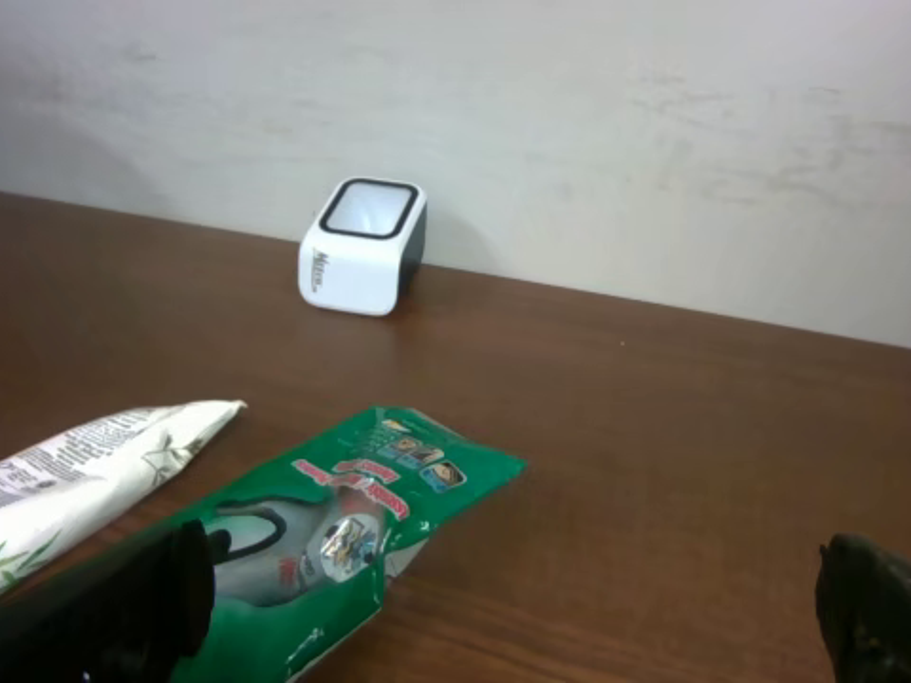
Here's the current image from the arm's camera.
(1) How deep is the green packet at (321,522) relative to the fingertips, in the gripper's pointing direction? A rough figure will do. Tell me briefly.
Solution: The approach-axis offset between the TCP and the green packet at (321,522) is 6 in.
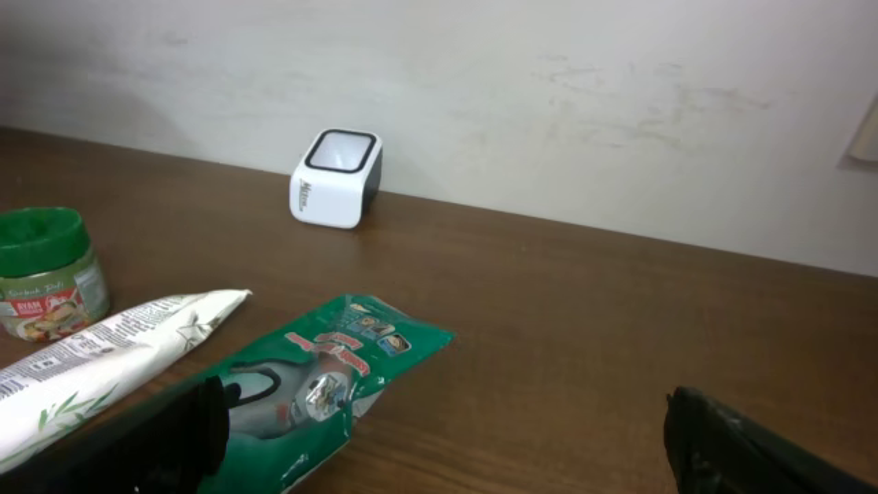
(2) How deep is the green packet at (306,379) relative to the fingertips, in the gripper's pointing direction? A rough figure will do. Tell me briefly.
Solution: The approach-axis offset between the TCP and the green packet at (306,379) is 6 in.
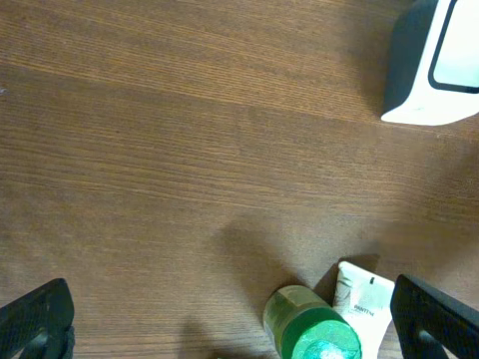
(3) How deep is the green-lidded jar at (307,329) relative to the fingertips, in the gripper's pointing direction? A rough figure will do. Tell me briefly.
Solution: The approach-axis offset between the TCP and the green-lidded jar at (307,329) is 5 in.
